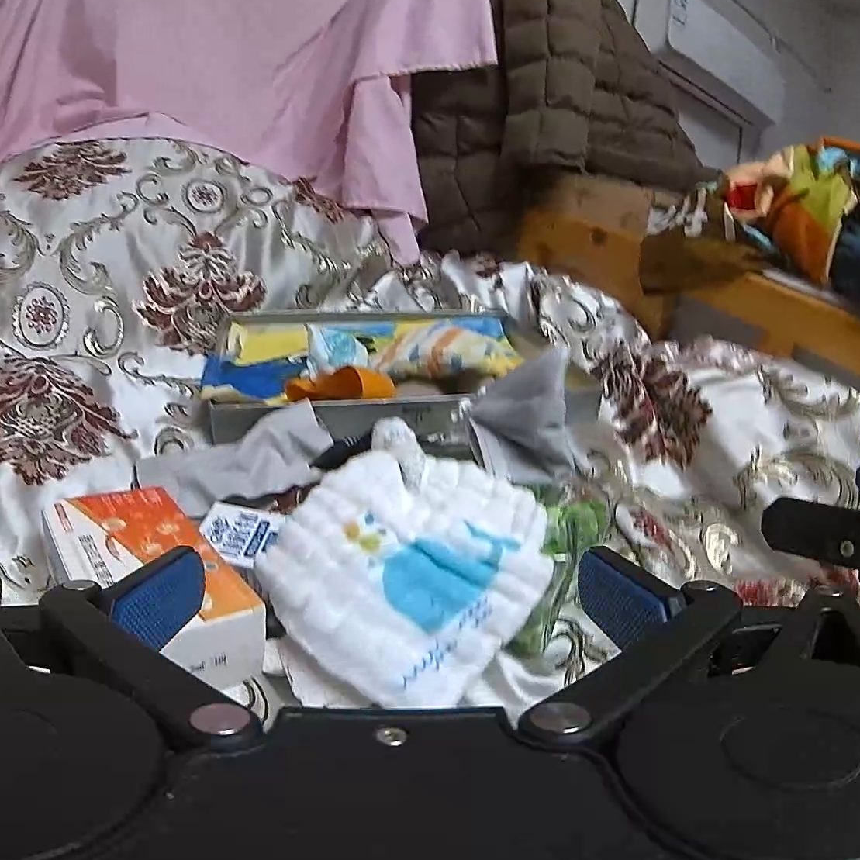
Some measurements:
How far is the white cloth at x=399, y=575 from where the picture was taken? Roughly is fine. 259 mm
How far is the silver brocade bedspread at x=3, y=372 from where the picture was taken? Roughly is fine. 424 mm
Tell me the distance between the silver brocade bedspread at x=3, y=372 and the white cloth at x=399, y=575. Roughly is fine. 396 mm
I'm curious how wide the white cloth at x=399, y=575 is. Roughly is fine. 117 mm
